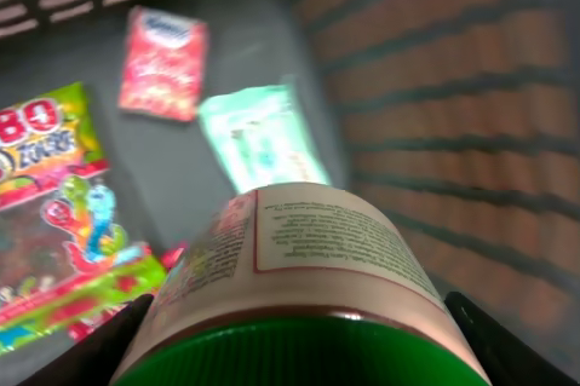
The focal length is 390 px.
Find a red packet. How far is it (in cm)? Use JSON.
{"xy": [165, 65], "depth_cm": 28.2}
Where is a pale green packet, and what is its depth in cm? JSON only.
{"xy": [264, 139], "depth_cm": 32.5}
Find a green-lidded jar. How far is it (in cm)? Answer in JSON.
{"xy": [300, 254], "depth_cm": 7.2}
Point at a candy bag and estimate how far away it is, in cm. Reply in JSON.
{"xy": [17, 200], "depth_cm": 25.7}
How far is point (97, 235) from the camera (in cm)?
28.3
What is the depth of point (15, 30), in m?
0.25
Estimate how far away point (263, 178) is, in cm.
33.1
